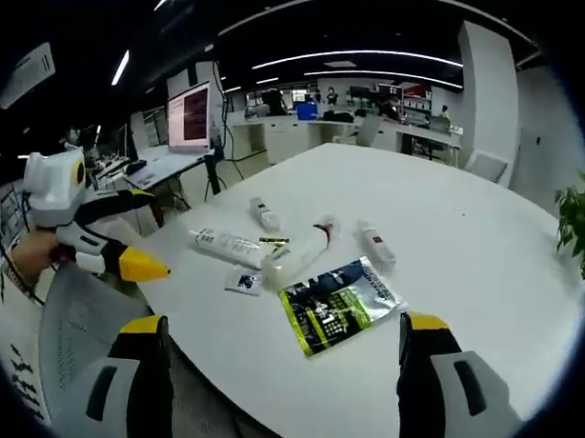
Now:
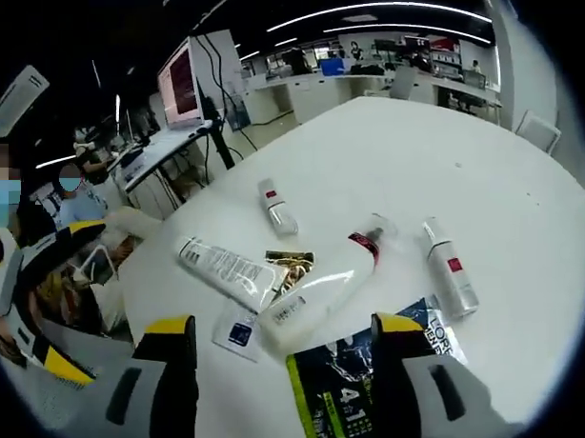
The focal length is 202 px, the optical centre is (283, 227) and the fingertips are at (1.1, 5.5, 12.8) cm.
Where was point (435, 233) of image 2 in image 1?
[365, 226]
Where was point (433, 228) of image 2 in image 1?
[363, 224]
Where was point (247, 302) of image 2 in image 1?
[250, 263]
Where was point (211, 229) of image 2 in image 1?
[214, 227]
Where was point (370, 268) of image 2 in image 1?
[325, 244]
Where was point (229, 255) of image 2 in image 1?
[235, 238]
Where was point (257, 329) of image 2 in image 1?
[258, 277]
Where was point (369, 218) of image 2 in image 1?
[323, 217]
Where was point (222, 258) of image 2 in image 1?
[231, 239]
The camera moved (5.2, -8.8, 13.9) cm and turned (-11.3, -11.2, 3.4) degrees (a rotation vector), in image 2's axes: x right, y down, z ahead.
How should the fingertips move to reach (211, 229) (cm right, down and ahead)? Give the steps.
Match in image 1: (214, 227)
Lens distortion: small
Corrected for the turn = (214, 227) rotated by (11.3, 11.2, -3.4) degrees = (254, 190)
Parallax in x = 254 − 211 = 43 px
Pixels from centre = 254 − 283 = -29 px
Depth = (focal length × move right − pixels from centre × move ahead) / parallax = (202 × 5.2 − (-29) × 13.9) / 43 = (1050.4 − (-403.1)) / 43 = 1453.5 / 43 = 33.8 cm
Right of the camera ≈ -12.5 cm
Down from the camera ≈ 0.4 cm
From the fingertips = (right, down, depth) − fingertips = (-12.5, 0.4, 33.8) − (1.1, 5.5, 12.8) = (-13.6, -5.1, 21.0) cm
Between the fingers? no
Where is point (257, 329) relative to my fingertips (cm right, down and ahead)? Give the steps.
Match in image 1: (258, 277)
Lens distortion: too large to triangulate
Depth ≈ 18.8 cm
Right of the camera ≈ -2.7 cm
Down from the camera ≈ 10.6 cm
From the fingertips = (right, down, depth) − fingertips = (-2.7, 10.6, 18.8) − (1.1, 5.5, 12.8) = (-3.8, 5.1, 6.0) cm
Between the fingers? no
